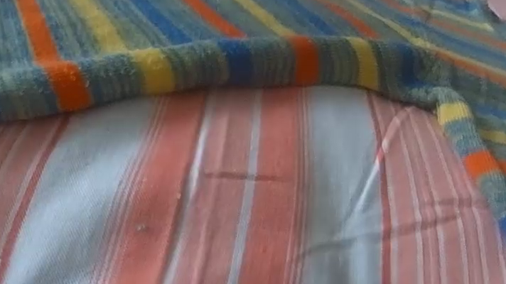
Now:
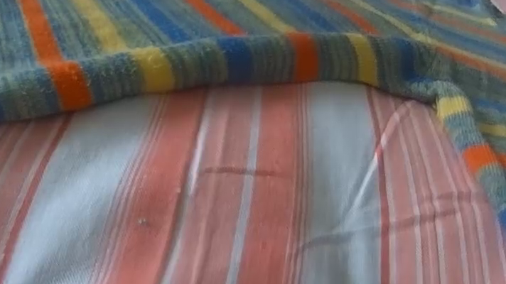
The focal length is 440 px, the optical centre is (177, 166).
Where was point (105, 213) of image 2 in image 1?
[105, 216]
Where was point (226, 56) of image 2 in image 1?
[227, 58]
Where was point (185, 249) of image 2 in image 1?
[186, 253]
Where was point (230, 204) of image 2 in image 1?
[231, 207]
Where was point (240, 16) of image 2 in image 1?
[239, 18]
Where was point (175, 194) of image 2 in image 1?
[175, 199]
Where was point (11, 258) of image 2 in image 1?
[9, 260]
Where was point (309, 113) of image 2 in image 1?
[310, 117]
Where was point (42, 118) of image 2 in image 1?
[39, 119]
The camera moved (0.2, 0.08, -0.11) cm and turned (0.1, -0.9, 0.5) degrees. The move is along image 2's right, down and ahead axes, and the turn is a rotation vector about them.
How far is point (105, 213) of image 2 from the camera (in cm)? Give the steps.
Match in image 1: (105, 216)
Lens distortion: small
Without the rotation = (105, 216) rotated by (-0.1, 0.9, -0.5) degrees = (113, 217)
Parallax in x = 113 - 105 = 8 px, too small to triangulate
Depth: about 10.9 cm
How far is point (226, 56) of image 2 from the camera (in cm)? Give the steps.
Match in image 1: (227, 58)
Lens distortion: small
Without the rotation = (227, 58) rotated by (-0.1, 0.9, -0.5) degrees = (233, 58)
Parallax in x = 233 - 226 = 7 px, too small to triangulate
Depth: about 14.8 cm
